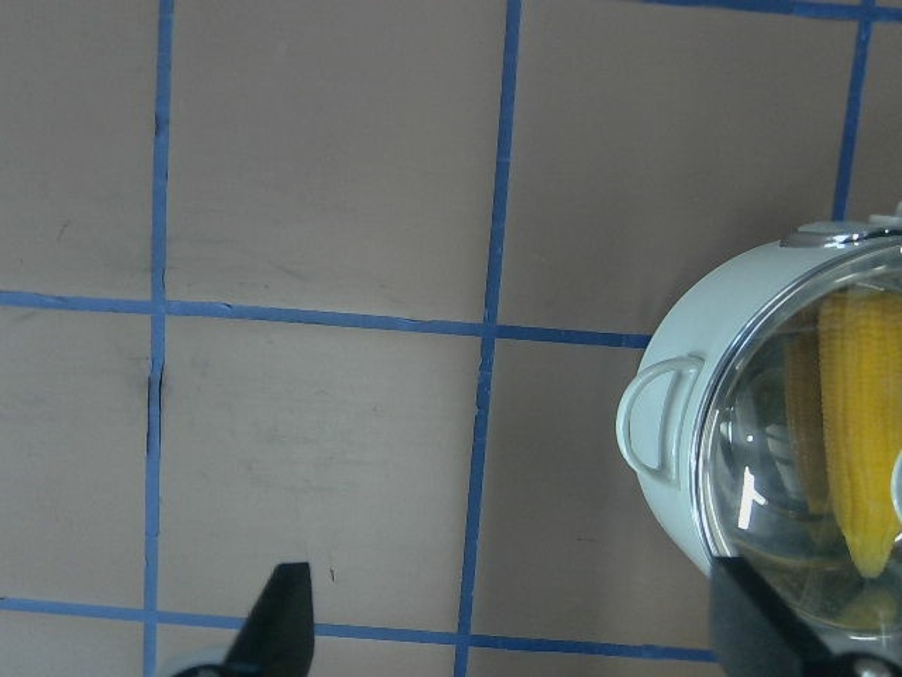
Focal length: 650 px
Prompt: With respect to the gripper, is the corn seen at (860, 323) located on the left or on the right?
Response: The answer is right.

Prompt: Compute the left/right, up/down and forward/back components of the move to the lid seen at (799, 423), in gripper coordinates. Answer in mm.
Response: The fingertips will meet the lid seen at (799, 423) after a gripper-frame move of 219 millimeters to the right, 28 millimeters down and 275 millimeters forward.

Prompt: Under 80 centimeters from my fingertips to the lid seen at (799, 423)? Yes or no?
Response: yes

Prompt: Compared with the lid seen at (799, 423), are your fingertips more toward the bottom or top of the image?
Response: The fingertips are nearer the bottom of the image than the lid seen at (799, 423).

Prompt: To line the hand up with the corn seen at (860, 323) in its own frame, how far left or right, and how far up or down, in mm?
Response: The gripper should go 224 millimeters to the right and 44 millimeters up.

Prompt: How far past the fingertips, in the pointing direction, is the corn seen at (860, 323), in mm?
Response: Roughly 224 millimeters.

